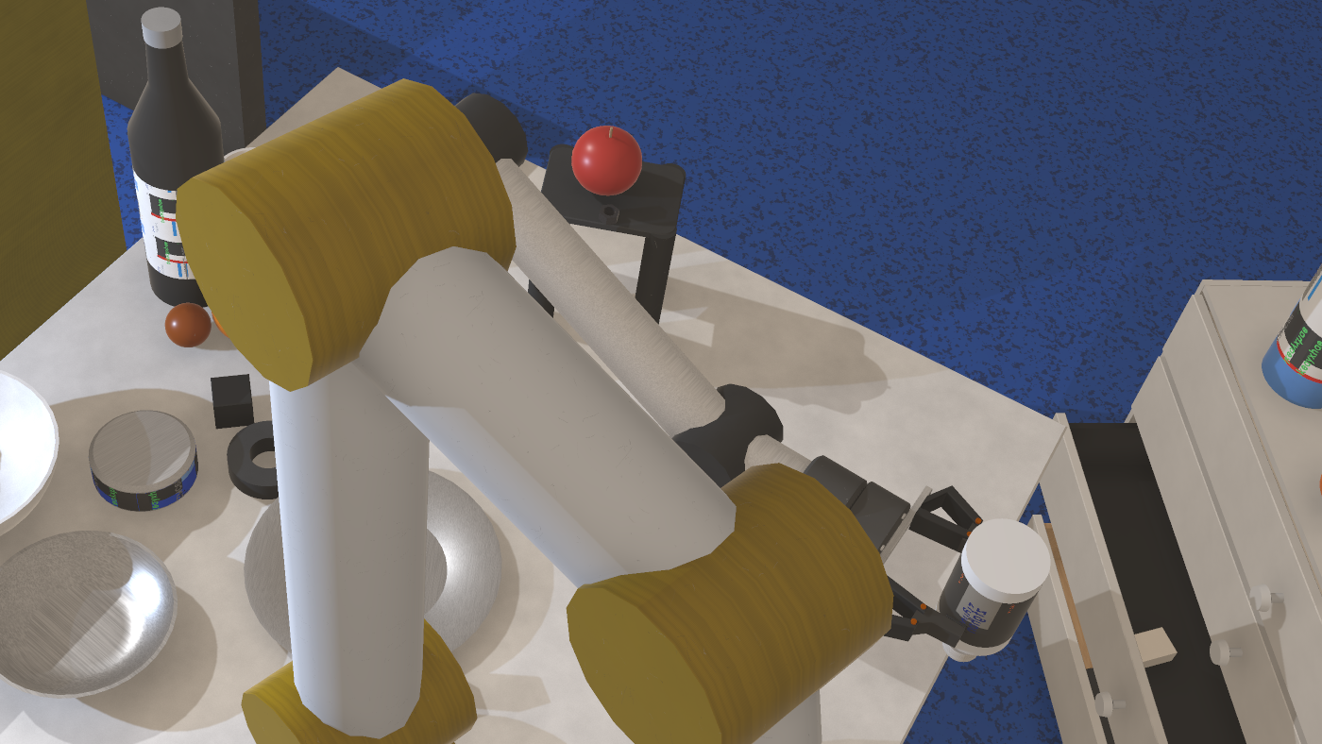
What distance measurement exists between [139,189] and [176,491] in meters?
0.262

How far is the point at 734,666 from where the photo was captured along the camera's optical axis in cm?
77.0

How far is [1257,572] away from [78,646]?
45.04 inches

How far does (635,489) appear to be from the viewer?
2.595 feet

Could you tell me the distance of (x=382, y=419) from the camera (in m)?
0.866

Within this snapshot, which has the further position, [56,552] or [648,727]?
[56,552]

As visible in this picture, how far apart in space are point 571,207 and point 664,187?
3.49 inches

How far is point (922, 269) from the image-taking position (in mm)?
2610

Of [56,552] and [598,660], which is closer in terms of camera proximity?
[598,660]

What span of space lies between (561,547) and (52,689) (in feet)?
2.100

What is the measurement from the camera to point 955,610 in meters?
1.262

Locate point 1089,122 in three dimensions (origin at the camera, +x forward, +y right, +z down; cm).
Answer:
(288.6, 72.8, -42.4)

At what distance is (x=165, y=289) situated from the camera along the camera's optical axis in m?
1.526

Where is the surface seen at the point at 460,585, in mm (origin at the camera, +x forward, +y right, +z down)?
(1381, -163, 174)

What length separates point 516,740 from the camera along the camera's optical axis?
4.298ft

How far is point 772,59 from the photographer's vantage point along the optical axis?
2.886 meters

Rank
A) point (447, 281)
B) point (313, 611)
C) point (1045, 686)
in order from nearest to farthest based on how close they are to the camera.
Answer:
point (447, 281)
point (313, 611)
point (1045, 686)

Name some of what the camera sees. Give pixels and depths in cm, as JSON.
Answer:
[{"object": "bottle", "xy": [993, 585], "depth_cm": 121.0}]
